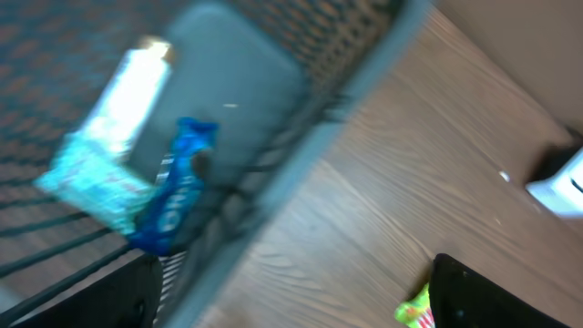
What distance along the pointing axis separates the jaws from the blue Oreo pack in millimetres? Reply in plain English.
Answer:
273 mm forward.
Would a move to the left bring the gripper in line with the blue Oreo pack?
Answer:
yes
